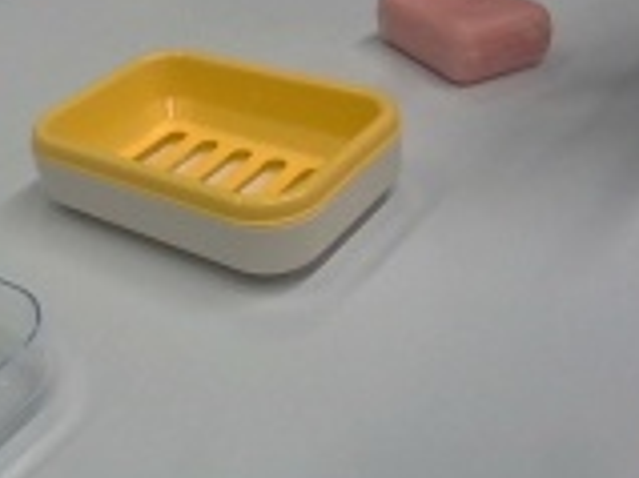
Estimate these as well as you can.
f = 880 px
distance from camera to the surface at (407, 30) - 442 mm
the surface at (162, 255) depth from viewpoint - 326 mm
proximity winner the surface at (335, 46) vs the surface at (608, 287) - the surface at (608, 287)
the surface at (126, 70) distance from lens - 375 mm
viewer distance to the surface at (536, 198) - 347 mm
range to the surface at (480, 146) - 380 mm
